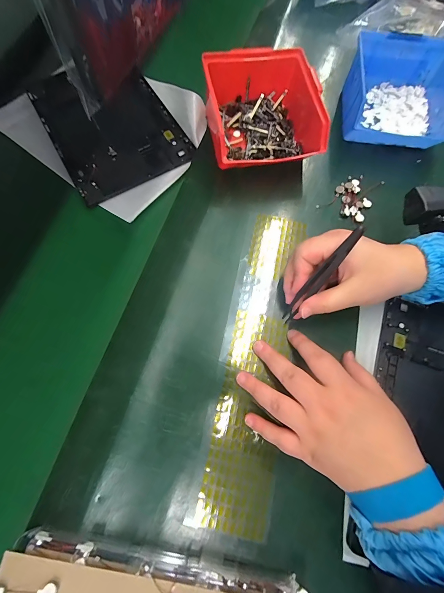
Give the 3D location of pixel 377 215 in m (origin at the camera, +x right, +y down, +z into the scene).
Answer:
(0.180, -0.093, 0.335)

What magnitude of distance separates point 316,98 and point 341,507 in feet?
1.326

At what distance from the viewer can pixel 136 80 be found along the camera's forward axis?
1.362 ft

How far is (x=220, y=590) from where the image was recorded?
0.208 meters

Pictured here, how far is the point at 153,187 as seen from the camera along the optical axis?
1.157 feet

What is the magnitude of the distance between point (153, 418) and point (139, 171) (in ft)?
0.954

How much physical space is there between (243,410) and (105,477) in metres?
0.131

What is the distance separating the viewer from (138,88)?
412mm

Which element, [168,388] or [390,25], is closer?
[168,388]

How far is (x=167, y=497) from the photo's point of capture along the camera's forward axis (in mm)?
245

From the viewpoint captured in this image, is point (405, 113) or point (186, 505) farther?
point (405, 113)

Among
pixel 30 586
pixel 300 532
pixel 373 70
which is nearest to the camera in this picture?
pixel 30 586

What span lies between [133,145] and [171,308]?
0.774 feet

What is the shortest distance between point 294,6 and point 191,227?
1.541 feet

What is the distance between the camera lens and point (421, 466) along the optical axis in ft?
0.673

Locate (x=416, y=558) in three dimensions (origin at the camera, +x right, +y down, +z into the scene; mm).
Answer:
(120, 162, 178)

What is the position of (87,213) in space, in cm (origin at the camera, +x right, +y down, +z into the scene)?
(-16.3, -10.0, 34.9)

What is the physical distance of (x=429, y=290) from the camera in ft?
0.844

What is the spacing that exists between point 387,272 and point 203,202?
21.1 cm

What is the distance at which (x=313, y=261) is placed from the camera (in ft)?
0.840

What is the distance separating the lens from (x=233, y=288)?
1.007ft

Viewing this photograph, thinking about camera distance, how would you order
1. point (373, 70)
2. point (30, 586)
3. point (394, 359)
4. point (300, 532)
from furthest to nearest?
point (373, 70) > point (394, 359) > point (300, 532) > point (30, 586)

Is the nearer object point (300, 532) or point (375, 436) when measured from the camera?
point (375, 436)
